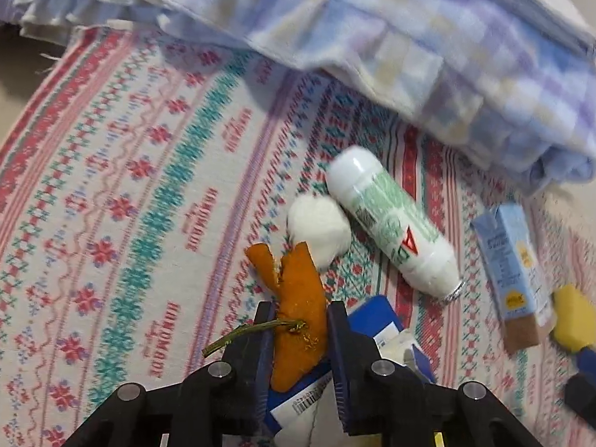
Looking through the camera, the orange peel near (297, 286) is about 120 mm away.
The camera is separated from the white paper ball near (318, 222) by 183 mm.
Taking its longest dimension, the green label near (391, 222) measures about 54 mm.
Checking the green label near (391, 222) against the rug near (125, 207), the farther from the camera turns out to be the green label.
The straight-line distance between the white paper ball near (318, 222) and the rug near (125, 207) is 110 mm.
